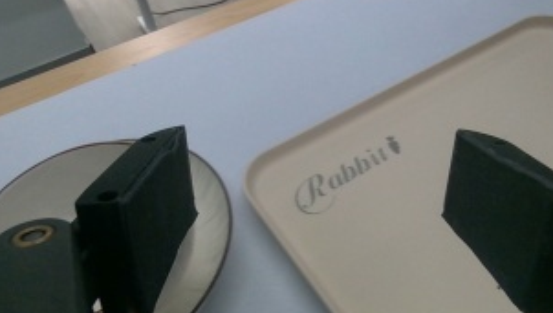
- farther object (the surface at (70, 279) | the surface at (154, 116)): the surface at (154, 116)
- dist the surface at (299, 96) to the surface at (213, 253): 190 mm
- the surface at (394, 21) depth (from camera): 452 mm
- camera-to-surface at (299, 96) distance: 380 mm
